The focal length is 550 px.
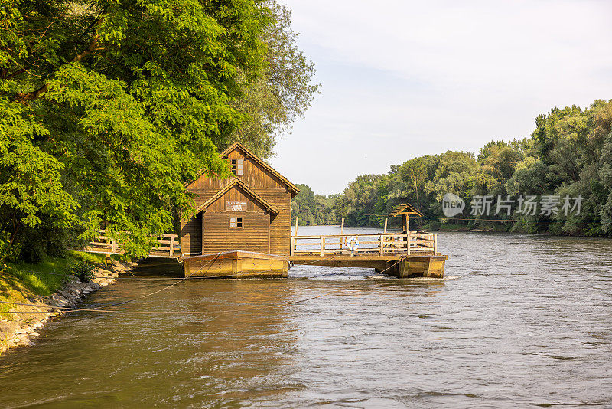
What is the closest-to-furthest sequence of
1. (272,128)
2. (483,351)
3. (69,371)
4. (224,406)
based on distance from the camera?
(224,406) → (69,371) → (483,351) → (272,128)

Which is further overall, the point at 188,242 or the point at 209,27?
the point at 188,242

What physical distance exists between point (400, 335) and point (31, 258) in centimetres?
1551

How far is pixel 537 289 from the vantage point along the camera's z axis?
89.4ft

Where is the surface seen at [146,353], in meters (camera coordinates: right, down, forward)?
(-4.20, 3.92, 14.50)

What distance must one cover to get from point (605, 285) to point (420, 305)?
11.6 m

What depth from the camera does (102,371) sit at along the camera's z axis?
12.8 m

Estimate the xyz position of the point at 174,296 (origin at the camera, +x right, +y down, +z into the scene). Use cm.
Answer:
(-590, 415, 2477)

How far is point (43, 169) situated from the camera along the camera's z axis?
1453 centimetres

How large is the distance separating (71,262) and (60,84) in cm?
1489

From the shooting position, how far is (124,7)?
1706 centimetres

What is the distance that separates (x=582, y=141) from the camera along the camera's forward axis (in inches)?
2904

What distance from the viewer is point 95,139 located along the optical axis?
16.2 meters

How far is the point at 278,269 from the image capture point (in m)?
32.4

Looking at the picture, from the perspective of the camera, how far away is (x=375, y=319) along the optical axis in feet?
64.9

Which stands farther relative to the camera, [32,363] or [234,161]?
[234,161]

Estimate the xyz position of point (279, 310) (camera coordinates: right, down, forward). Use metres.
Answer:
(-1.02, 4.09, 21.28)

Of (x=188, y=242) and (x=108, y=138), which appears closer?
(x=108, y=138)

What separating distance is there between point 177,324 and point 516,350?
10.6m

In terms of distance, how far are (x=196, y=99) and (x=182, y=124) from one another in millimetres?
1527

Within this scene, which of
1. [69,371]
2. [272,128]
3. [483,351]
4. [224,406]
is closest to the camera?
[224,406]

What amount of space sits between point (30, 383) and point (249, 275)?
20.0 m

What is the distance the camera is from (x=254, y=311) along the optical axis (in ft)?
68.7
